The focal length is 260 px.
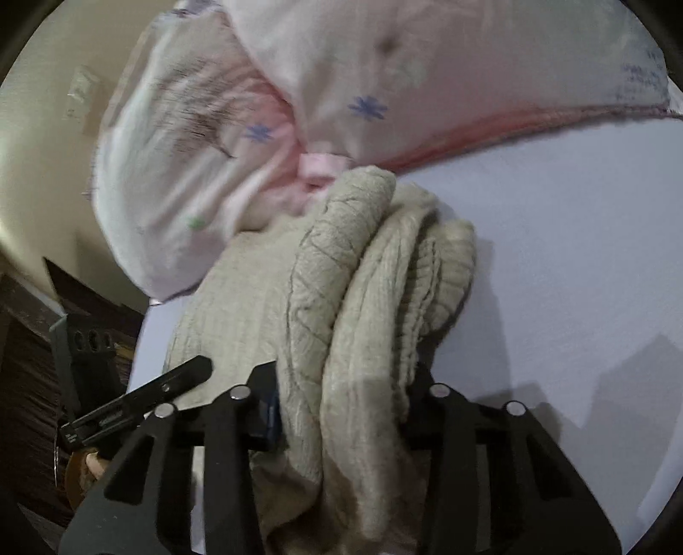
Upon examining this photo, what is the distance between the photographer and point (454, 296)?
0.402ft

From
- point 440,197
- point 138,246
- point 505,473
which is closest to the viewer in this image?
point 505,473

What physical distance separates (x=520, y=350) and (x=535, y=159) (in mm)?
147

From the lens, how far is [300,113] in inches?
7.76

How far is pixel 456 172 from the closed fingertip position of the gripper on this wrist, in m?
0.17

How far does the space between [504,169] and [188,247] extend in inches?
15.01

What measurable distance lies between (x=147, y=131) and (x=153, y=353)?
0.43m

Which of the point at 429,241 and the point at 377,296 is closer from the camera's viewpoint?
the point at 377,296

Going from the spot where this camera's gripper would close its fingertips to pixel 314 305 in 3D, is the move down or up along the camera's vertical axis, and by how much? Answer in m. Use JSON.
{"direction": "up", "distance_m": 0.028}

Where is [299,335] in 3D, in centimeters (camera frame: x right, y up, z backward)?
(-1.4, -1.8, -8.8)

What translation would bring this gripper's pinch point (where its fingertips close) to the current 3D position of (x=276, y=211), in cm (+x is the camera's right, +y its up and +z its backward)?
(-7.2, 11.4, -14.7)

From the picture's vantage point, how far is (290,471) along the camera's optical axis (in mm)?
71

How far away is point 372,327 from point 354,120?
0.590 ft

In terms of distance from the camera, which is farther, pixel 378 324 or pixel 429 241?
pixel 429 241

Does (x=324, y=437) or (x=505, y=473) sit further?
(x=324, y=437)

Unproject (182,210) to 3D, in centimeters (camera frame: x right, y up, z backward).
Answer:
(-20.2, 9.1, -28.1)

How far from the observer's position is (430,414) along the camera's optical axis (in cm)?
7.3

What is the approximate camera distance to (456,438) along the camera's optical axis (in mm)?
57

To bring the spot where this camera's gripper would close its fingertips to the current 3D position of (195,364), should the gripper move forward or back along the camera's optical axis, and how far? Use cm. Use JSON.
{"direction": "forward", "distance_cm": 4.4}

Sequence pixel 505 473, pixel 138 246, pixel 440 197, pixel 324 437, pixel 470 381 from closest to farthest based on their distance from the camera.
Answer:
pixel 505 473
pixel 324 437
pixel 470 381
pixel 440 197
pixel 138 246

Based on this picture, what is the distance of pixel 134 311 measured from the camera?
870mm

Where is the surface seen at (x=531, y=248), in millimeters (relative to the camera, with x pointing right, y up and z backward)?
(112, 20, -124)

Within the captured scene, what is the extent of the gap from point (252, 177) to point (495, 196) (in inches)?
9.34

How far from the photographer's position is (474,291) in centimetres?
13.5

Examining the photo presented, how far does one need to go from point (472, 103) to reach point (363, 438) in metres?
0.22

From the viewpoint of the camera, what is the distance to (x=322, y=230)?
0.335 feet

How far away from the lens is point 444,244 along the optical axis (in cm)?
12.7
